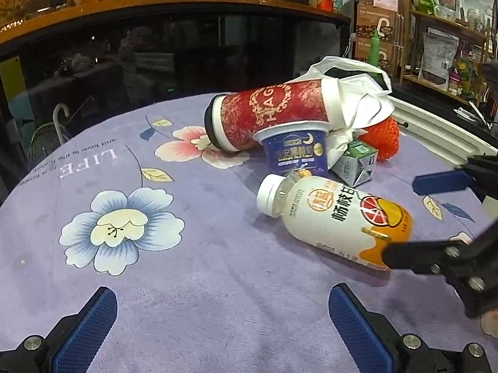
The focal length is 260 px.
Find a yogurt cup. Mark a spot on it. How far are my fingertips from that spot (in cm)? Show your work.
Where the fingertips would meet: at (222, 281), depth ≈ 13.1 cm
Yogurt cup: at (295, 145), depth ≈ 25.4 cm
Ahead = object depth − fingertip depth = 25.4 − 13.1 = 12.3 cm
Right of the fingertips ≈ 7.2 cm
Down from the fingertips ≈ -10.2 cm
Distance = √(ahead² + right² + down²) = √(12.3² + 7.2² + (-10.2)²) = 17.5 cm
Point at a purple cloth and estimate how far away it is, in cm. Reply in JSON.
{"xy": [223, 372], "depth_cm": 15.5}
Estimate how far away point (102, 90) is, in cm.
146.5
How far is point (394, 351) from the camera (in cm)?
6.1
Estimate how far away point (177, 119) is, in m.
0.500
